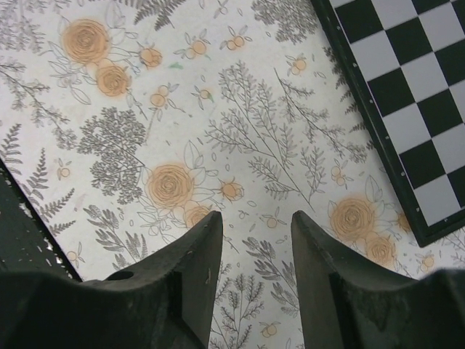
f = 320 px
Q: left or right for the chessboard at [453, 63]
A: right
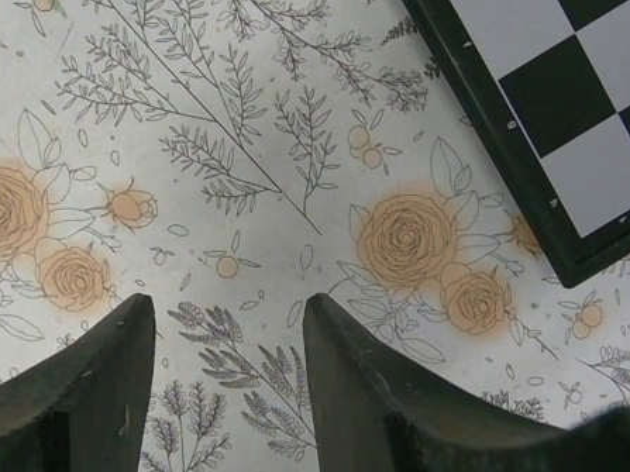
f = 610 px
Q: left or right for the chessboard at [613, 4]
A: right
